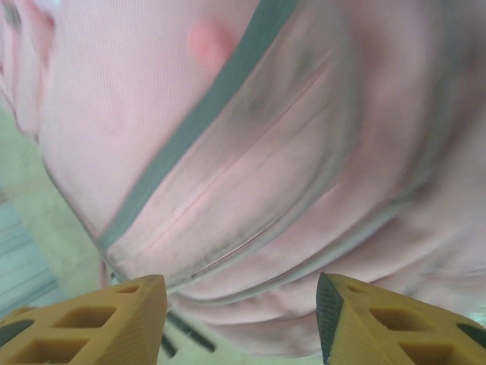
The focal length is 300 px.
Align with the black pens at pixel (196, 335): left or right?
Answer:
Left
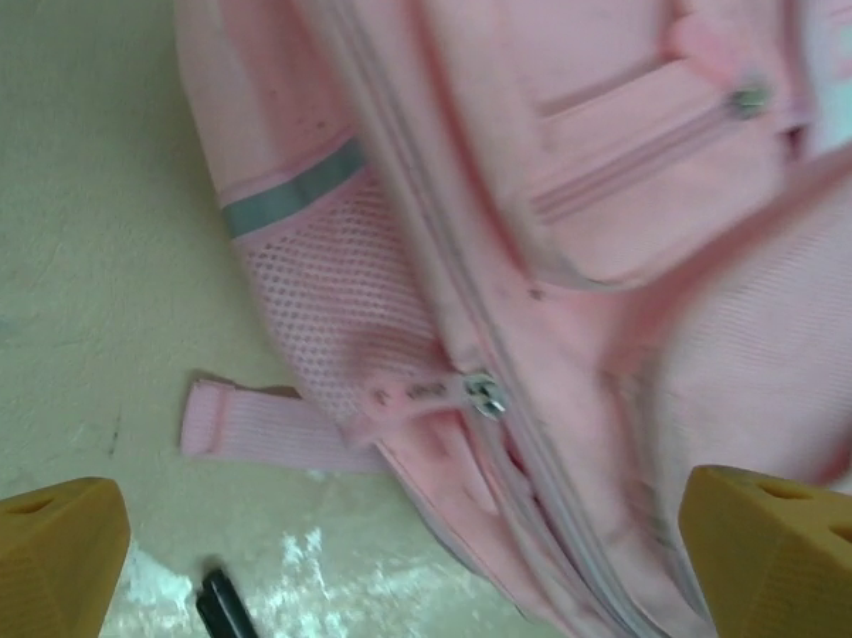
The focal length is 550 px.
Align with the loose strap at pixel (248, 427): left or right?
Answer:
Left
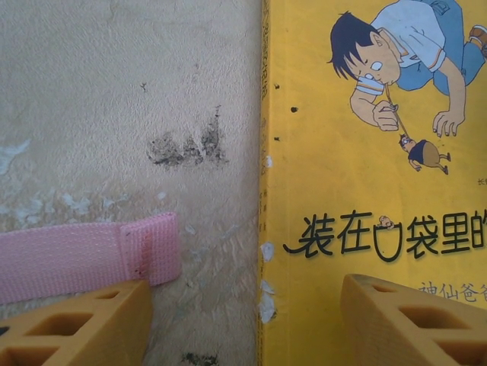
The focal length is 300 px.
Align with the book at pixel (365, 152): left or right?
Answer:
Right
